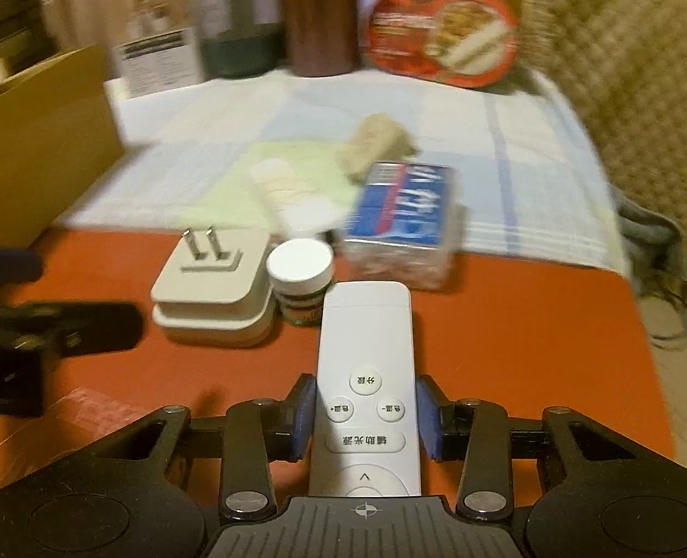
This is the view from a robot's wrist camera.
Of point (x=595, y=448) and the slim white plastic remote control at (x=364, y=379), the one with the larger depth is the slim white plastic remote control at (x=364, y=379).
The nearer to the camera, of point (x=417, y=244) and point (x=283, y=232), is point (x=417, y=244).
Comparing point (x=593, y=212) and point (x=221, y=27), the more distant object is point (x=221, y=27).
Relative to the camera, point (x=118, y=182) sits at a depth of 13.1 inches.
Relative to the camera, point (x=669, y=410) sits at a depth of 17.0 inches.
